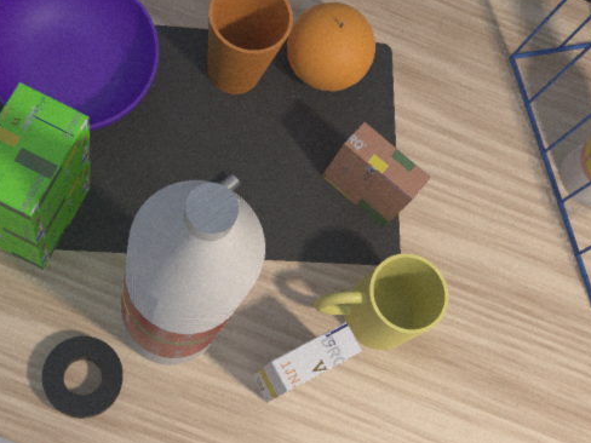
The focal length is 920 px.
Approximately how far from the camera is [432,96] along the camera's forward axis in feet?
3.017

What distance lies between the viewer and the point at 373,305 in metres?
0.753

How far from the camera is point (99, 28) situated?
0.858 metres

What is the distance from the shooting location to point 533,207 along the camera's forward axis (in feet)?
2.973

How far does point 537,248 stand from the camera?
0.894 metres

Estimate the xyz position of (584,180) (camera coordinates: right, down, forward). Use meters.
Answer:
(0.271, -0.038, 0.887)

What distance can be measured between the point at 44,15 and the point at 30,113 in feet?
0.726

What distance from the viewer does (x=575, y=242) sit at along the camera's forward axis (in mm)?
897

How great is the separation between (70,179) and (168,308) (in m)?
0.194

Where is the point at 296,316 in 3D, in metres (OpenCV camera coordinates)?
(0.000, 0.085, 0.825)

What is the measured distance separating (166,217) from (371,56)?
0.373 m

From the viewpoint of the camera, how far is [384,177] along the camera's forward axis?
0.790m

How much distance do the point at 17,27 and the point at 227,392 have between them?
0.385 m

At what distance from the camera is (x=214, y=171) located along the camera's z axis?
2.787 ft
